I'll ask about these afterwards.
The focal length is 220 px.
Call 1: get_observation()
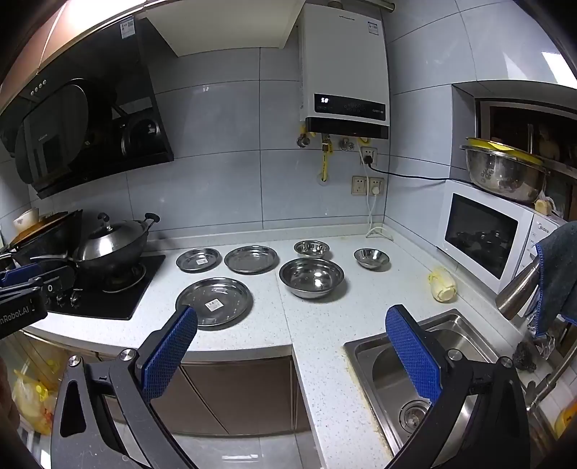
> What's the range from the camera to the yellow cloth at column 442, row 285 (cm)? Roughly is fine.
60
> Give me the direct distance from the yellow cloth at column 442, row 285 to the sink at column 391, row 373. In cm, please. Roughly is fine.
38
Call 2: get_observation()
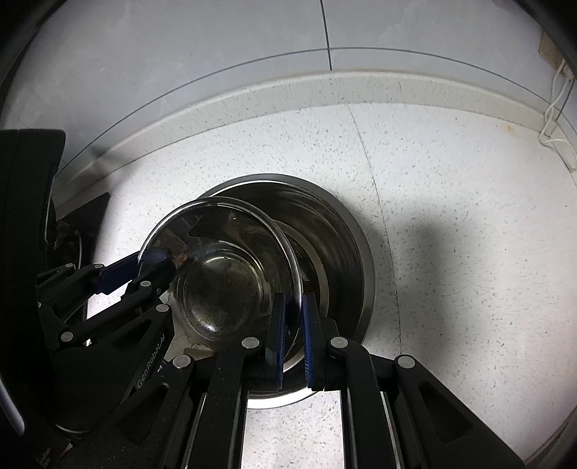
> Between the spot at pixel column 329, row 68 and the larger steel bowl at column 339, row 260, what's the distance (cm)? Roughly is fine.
25
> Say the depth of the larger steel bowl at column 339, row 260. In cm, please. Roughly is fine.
16
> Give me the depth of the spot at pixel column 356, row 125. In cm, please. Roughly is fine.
23
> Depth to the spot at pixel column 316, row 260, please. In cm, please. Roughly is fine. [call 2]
16
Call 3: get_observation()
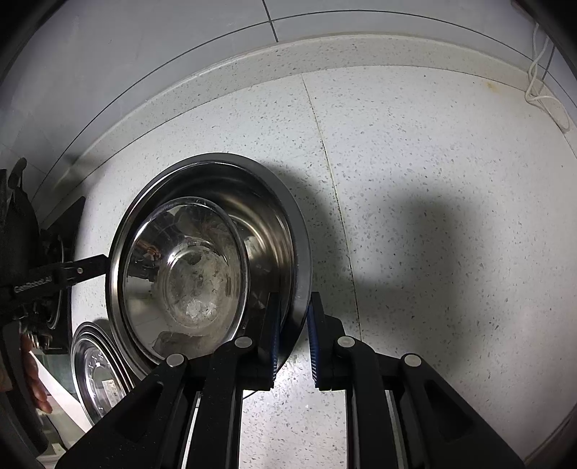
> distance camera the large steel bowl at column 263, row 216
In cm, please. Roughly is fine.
15
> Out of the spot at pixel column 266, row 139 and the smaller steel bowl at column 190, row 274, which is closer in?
smaller steel bowl at column 190, row 274
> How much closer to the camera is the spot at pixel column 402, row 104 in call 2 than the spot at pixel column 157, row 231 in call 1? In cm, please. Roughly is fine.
79
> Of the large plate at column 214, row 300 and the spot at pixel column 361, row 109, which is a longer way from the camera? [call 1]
spot at pixel column 361, row 109
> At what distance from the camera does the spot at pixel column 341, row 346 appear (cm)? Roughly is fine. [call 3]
7
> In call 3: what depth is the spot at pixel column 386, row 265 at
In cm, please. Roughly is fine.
14
